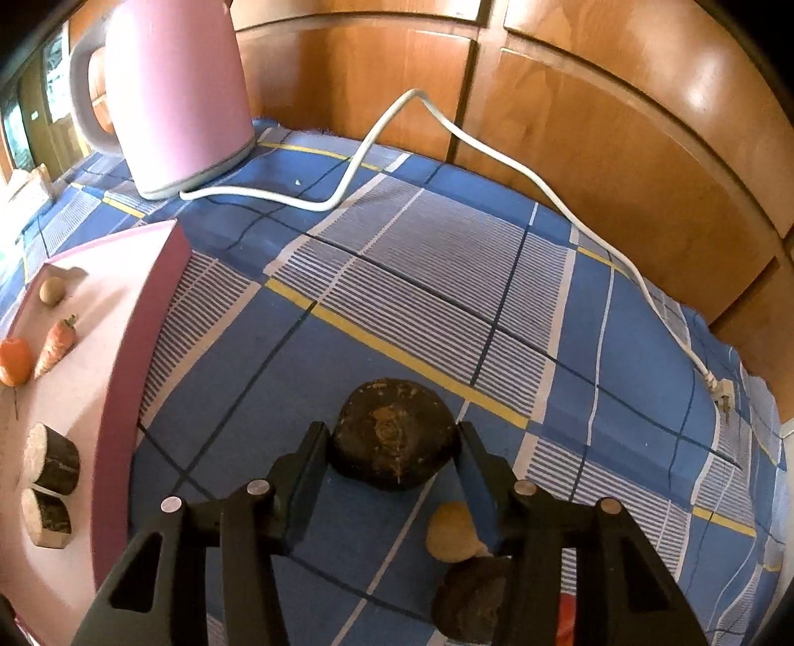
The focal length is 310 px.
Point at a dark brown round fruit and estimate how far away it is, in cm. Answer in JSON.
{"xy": [391, 432], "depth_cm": 10.3}
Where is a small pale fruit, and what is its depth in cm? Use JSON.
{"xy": [449, 531], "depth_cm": 9.7}
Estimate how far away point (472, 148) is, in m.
0.25
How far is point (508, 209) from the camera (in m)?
0.23
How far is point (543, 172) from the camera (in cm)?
23.2
